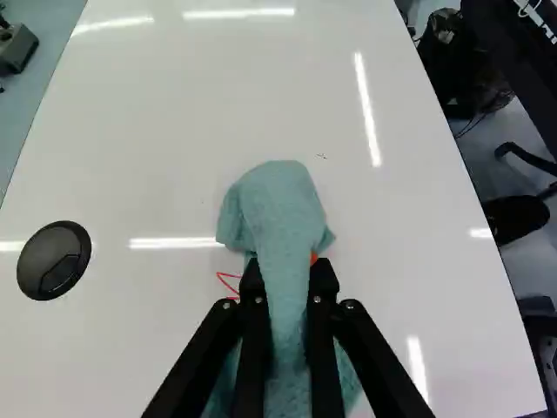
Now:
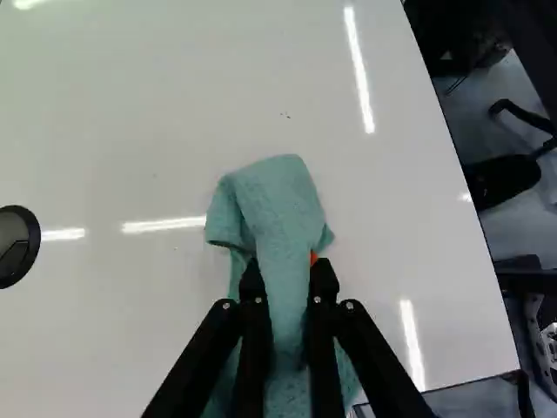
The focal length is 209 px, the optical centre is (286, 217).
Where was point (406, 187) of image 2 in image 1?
[432, 224]
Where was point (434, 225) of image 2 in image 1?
[460, 261]
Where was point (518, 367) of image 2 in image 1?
[545, 409]
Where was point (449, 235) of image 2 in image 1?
[474, 272]
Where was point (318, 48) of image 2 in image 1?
[350, 97]
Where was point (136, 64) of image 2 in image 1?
[191, 102]
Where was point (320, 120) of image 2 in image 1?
[351, 159]
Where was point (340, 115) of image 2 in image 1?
[369, 156]
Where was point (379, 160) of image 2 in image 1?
[406, 198]
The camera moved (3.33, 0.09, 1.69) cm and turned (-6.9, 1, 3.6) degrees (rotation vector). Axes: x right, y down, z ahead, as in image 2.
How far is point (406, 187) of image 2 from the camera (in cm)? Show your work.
In image 1: (432, 224)
Lens distortion: small
Corrected for the turn = (432, 224) rotated by (6.9, -1, -3.6) degrees = (427, 190)
Parallax in x = 427 - 406 = 21 px
Pixels from centre = 427 - 286 = 141 px
Depth = (focal length · move right - pixels from centre · move ahead) / parallax = (209 · 3.33 - 141 · 1.69) / 21 = (695.97 - 238.29) / 21 = 457.68 / 21 = 21.8 cm
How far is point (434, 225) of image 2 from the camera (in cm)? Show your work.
In image 1: (460, 261)
Lens distortion: small
Corrected for the turn = (460, 261) rotated by (6.9, -1, -3.6) degrees = (453, 224)
Parallax in x = 453 - 434 = 19 px
Pixels from centre = 453 - 286 = 167 px
Depth = (focal length · move right - pixels from centre · move ahead) / parallax = (209 · 3.33 - 167 · 1.69) / 19 = (695.97 - 282.23) / 19 = 413.74 / 19 = 21.8 cm
